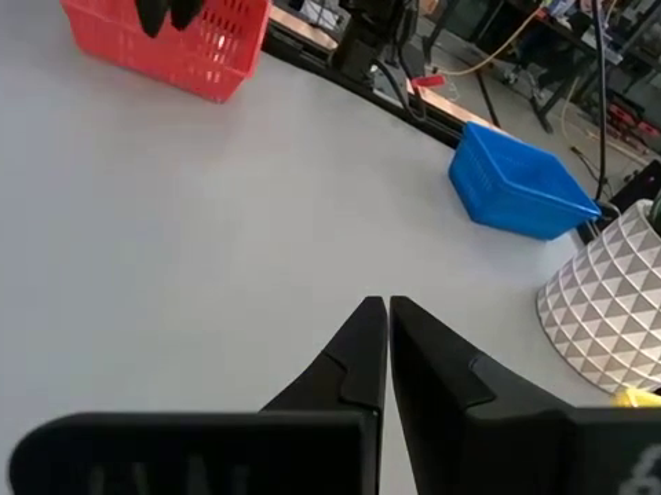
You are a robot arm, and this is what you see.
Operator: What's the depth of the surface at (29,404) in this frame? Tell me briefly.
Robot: 19.5 cm, roughly.
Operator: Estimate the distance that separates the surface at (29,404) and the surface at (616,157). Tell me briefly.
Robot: roughly 429.1 cm
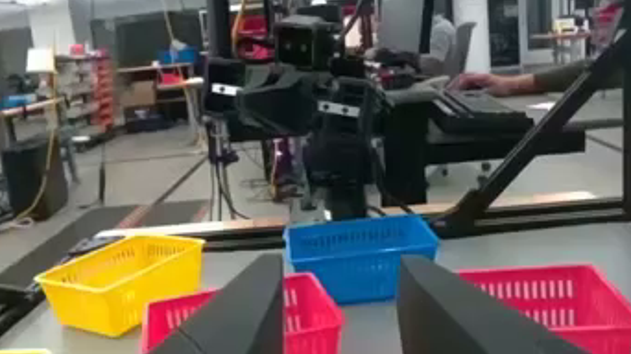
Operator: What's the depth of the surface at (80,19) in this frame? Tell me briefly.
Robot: 464.2 cm, roughly.
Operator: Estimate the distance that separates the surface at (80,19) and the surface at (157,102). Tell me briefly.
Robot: roughly 88.1 cm
